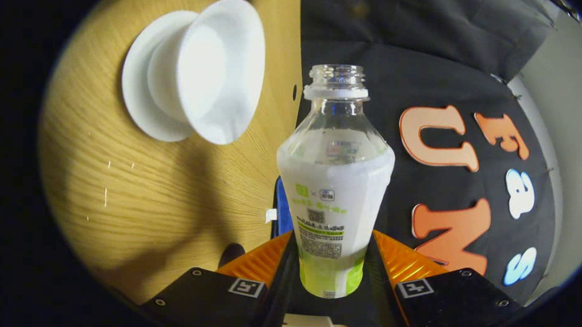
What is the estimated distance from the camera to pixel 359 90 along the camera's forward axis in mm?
81

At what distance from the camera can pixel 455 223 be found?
15.87 inches

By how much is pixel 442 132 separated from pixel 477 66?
0.630m

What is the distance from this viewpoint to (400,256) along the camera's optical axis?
0.309 ft

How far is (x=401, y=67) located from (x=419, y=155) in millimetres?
395

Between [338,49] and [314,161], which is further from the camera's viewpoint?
[338,49]

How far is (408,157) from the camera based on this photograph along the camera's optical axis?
1.694ft

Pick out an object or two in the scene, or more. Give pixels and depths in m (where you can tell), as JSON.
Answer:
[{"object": "bottle", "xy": [335, 191], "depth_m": 0.081}, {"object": "teacup", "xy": [212, 71]}]

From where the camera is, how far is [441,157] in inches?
19.14

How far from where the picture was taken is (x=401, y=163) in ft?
1.696

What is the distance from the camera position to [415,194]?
1.547 feet

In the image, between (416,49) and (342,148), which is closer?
(342,148)

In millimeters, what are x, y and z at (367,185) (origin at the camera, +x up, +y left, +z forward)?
(-11, -32, 79)

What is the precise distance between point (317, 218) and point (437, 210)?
0.541 m

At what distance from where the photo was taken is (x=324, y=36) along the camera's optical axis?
64.7 cm

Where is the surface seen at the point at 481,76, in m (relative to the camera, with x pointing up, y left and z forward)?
(0.484, -0.932, 0.540)

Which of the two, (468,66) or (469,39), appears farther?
(468,66)

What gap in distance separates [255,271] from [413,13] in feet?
3.226
